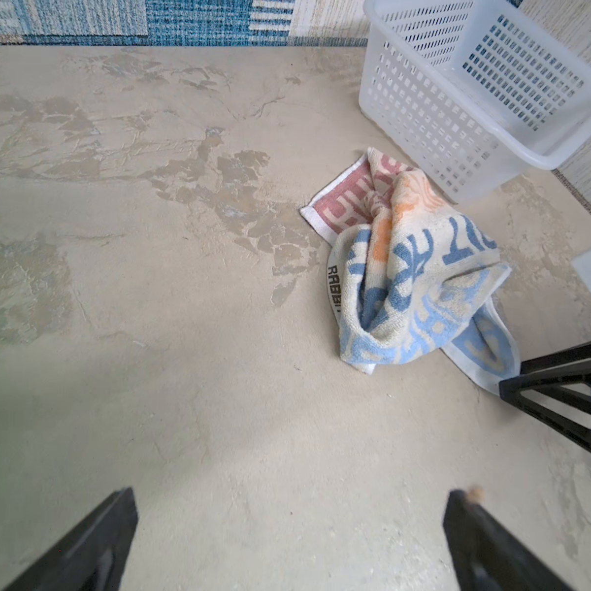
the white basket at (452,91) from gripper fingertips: 14 in
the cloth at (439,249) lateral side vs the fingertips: right
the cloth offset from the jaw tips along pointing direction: 9 in
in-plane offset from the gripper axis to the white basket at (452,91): right 6 in, up 4 in
